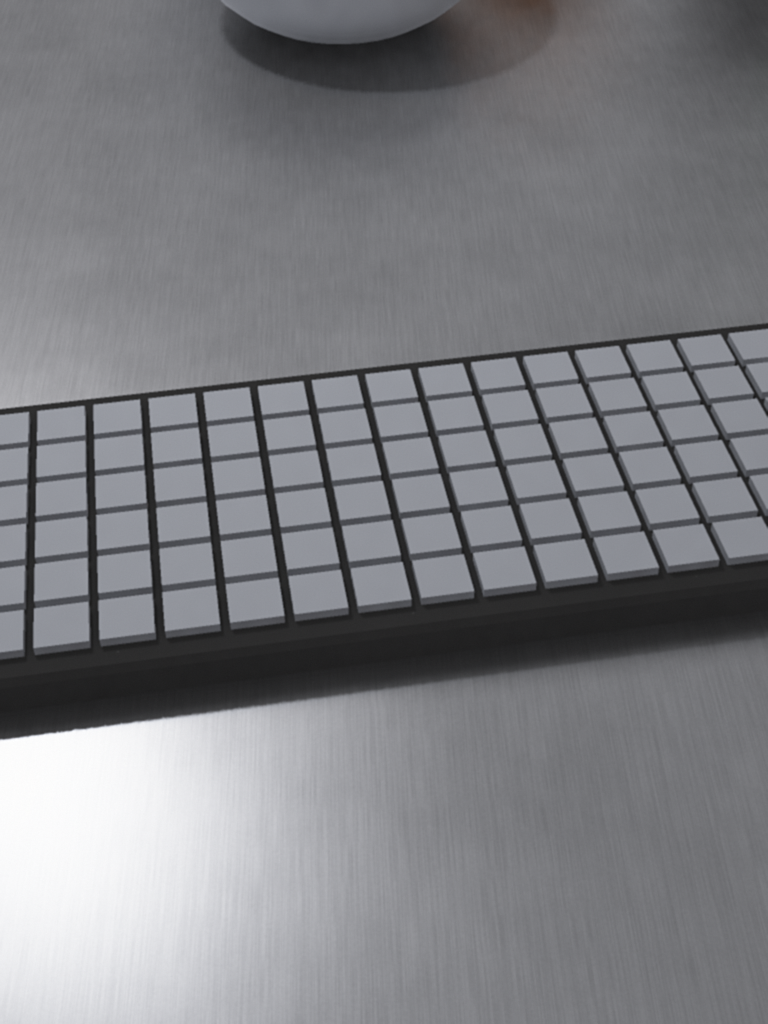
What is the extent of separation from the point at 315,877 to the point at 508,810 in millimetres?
56

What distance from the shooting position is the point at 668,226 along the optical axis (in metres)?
0.617

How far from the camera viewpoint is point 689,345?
527mm

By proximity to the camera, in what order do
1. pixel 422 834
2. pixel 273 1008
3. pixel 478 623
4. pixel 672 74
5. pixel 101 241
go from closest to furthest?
pixel 273 1008, pixel 422 834, pixel 478 623, pixel 101 241, pixel 672 74

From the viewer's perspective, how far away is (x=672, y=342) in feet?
1.751

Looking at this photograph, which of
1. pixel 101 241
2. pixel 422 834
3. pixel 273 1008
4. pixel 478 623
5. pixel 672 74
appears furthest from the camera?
pixel 672 74

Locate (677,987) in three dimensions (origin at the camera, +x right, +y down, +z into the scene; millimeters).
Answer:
(72, 117, 362)

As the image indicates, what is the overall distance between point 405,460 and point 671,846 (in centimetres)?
15.6

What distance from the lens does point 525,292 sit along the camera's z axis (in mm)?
583

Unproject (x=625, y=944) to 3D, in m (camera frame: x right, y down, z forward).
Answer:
(0.061, 0.109, 0.370)

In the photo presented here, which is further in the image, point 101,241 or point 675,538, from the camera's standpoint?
point 101,241

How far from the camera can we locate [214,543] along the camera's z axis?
0.460 meters

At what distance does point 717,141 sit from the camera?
2.196 ft

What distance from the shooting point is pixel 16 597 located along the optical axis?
440mm

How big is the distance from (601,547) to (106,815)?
16.7 centimetres

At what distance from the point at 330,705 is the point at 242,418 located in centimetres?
11.9

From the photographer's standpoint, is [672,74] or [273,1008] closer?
[273,1008]

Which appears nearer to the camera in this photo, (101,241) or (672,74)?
(101,241)

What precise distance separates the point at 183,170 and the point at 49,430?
205mm

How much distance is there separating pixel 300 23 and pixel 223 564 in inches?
14.19

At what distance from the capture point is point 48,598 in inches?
17.31

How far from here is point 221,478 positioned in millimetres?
478

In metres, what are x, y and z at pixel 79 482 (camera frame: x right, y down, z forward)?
(-0.099, -0.010, 0.478)
